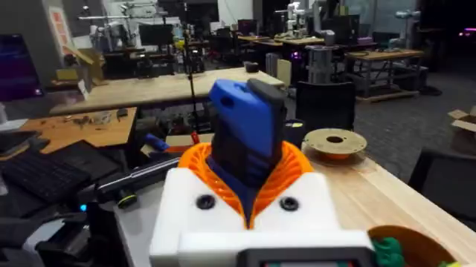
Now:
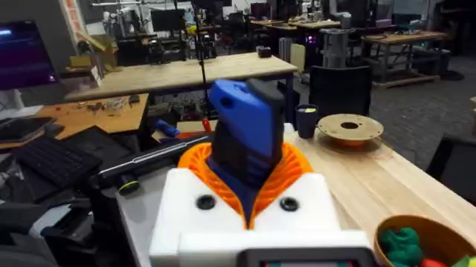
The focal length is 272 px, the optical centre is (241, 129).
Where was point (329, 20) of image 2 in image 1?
[313, 37]
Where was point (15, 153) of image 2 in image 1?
[0, 167]
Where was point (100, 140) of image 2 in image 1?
[87, 154]
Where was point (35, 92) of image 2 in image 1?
[19, 105]
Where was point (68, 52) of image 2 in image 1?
[54, 65]
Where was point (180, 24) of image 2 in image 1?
[168, 38]
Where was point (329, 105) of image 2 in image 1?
[315, 120]
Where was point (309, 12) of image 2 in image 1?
[294, 29]
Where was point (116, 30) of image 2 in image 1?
[103, 44]
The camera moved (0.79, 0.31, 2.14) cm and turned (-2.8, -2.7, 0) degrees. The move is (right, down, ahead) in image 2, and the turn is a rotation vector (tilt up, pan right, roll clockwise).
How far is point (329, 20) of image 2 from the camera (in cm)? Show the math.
In image 1: (313, 37)
Lens distortion: small
Without the rotation = (313, 37) rotated by (2.8, 2.7, 0) degrees = (328, 21)
Disparity in x = 328 - 329 = -1 px, too small to triangulate
Depth by eye ≈ 402.8 cm
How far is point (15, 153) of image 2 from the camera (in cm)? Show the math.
In image 1: (0, 167)
Lens distortion: small
Without the rotation = (0, 167) rotated by (2.8, 2.7, 0) degrees = (23, 152)
Disparity in x = 23 - 15 = 8 px, too small to triangulate
Depth by eye ≈ 94.0 cm
